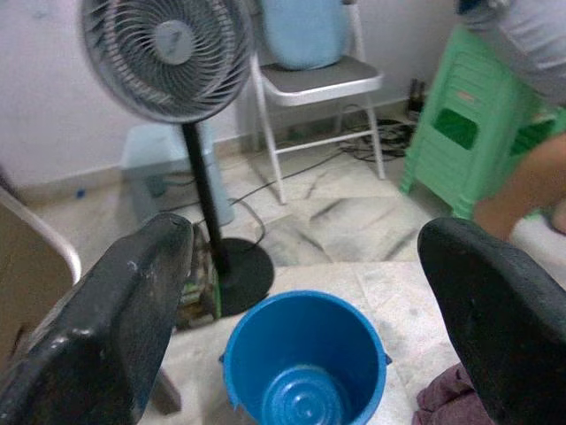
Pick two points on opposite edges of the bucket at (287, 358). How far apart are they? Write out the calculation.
Actual span ≈ 27.2 cm
Edge pixels: (224, 358), (385, 358)
Apparent span = 385 − 224 = 161 px
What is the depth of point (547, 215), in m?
1.106
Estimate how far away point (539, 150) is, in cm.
75.6
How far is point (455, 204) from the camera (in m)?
1.062
